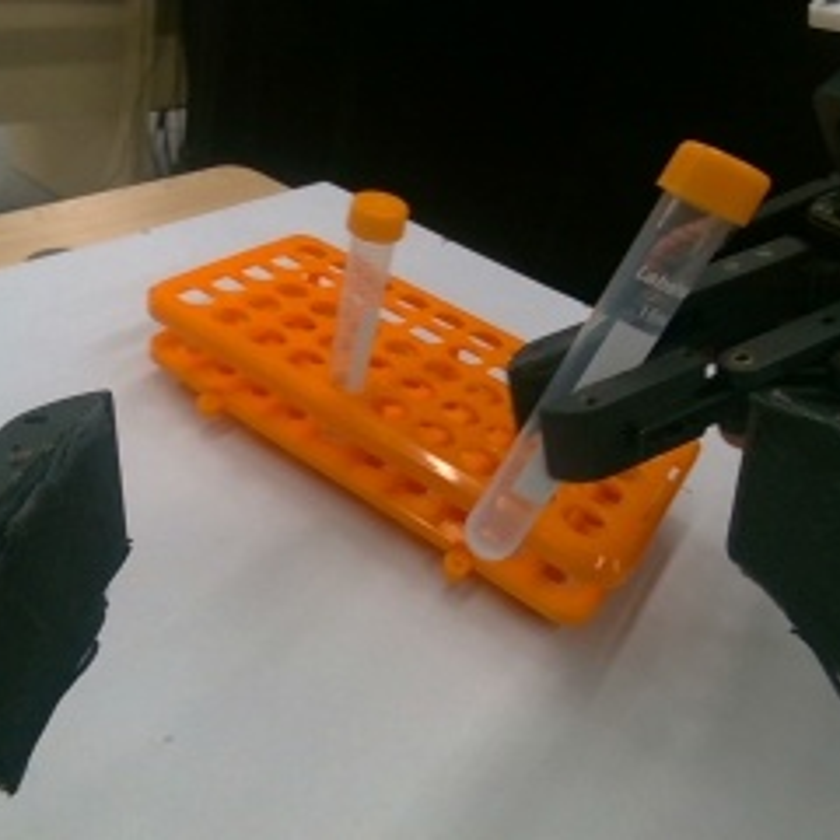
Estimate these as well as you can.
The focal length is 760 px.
Give me the depth of the orange-capped tube at (379, 211).
A: 556 mm
B: 64 mm
C: 271 mm
D: 132 mm

C

open gripper how much for the orange cap at (708, 180)?

12 mm

From the image, estimate how long the orange cap at (708, 180) really is.

20 mm

Give me the depth of the orange cap at (708, 180).
A: 159 mm
B: 309 mm

A

How much distance lies between the orange cap at (708, 180) and the orange-capped tube at (379, 211), point to point?
A: 268 mm
B: 32 mm
C: 132 mm
D: 65 mm

C

